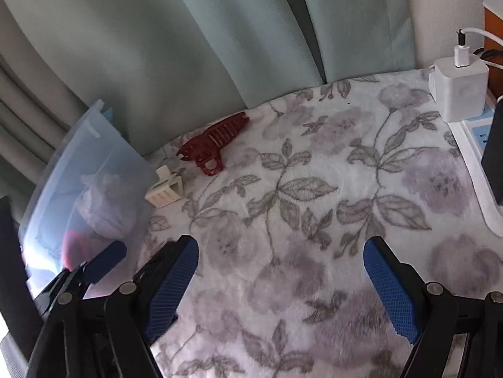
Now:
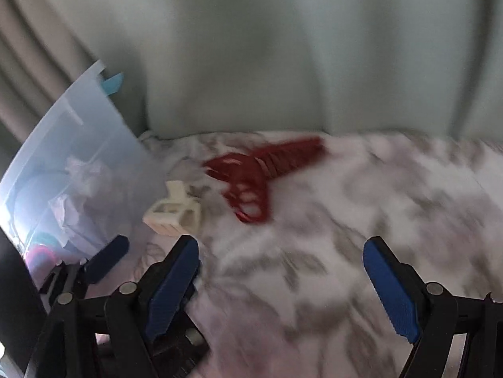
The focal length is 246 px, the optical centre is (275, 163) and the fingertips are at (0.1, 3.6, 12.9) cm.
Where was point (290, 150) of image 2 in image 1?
[228, 124]
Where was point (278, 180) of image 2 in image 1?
[225, 146]
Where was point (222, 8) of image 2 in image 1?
[169, 53]
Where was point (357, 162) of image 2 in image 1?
[269, 119]
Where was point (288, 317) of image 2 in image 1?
[243, 213]
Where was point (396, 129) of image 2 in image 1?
[285, 91]
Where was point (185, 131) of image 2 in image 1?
[160, 141]
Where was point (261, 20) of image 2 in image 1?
[192, 55]
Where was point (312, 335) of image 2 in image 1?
[259, 215]
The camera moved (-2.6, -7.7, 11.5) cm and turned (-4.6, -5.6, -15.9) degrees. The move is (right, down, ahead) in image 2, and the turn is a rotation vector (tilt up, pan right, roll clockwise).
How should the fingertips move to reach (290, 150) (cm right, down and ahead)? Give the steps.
Same point in image 1: (228, 124)
Lens distortion: small
Corrected for the turn = (228, 124) rotated by (4.6, 5.6, 15.9) degrees = (267, 96)
Shift in y = 96 − 150 = -54 px
Pixels from centre = 96 − 163 = -67 px
Depth = (focal length × move down − pixels from centre × move ahead) ÷ shift = (246 × (-7.7) − (-67) × 11.5) ÷ (-54) = (-1894.2 − (-770.5)) ÷ (-54) = -1123.7 ÷ (-54) = 20.8 cm
Right of the camera = (x − centre x) × depth ÷ focal length = (290 − 275) × 20.8 ÷ 246 = 1.3 cm
Down from the camera = (y − centre y) × depth ÷ focal length = (150 − 163) × 20.8 ÷ 246 = -1.1 cm
Offset = (right, down, depth) − fingertips = (1.3, -1.1, 20.8) − (0.1, 3.6, 12.9) = (1.2, -4.7, 7.9) cm
Is that point where the fingertips would close? no
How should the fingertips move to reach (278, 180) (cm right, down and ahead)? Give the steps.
Same point in image 1: (225, 146)
Lens distortion: small
Corrected for the turn = (225, 146) rotated by (4.6, 5.6, 15.9) degrees = (258, 117)
Shift in y = 117 − 180 = -63 px
Pixels from centre = 117 − 163 = -46 px
Depth = (focal length × move down − pixels from centre × move ahead) ÷ shift = (246 × (-7.7) − (-46) × 11.5) ÷ (-63) = (-1894.2 − (-529)) ÷ (-63) = -1365.2 ÷ (-63) = 21.7 cm
Right of the camera = (x − centre x) × depth ÷ focal length = (278 − 275) × 21.7 ÷ 246 = 0.3 cm
Down from the camera = (y − centre y) × depth ÷ focal length = (180 − 163) × 21.7 ÷ 246 = 1.5 cm
Offset = (right, down, depth) − fingertips = (0.3, 1.5, 21.7) − (0.1, 3.6, 12.9) = (0.2, -2.1, 8.8) cm
Is that point where the fingertips would close? no
